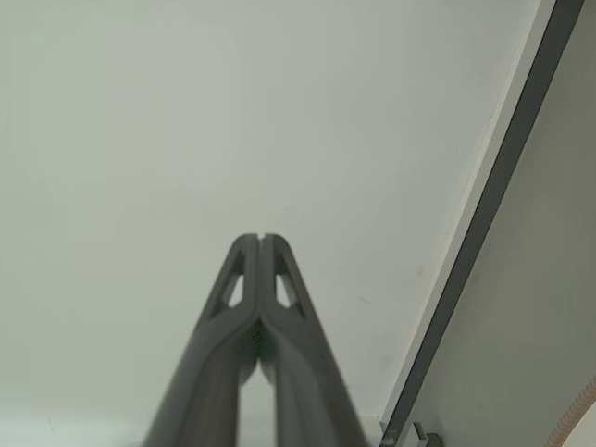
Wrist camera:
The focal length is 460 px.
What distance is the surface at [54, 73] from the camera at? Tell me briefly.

Maybe 60.4 centimeters.

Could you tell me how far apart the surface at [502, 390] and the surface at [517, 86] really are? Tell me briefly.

Somewhere around 49.9 centimeters.

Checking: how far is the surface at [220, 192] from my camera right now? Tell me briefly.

That's 73.9 centimeters.

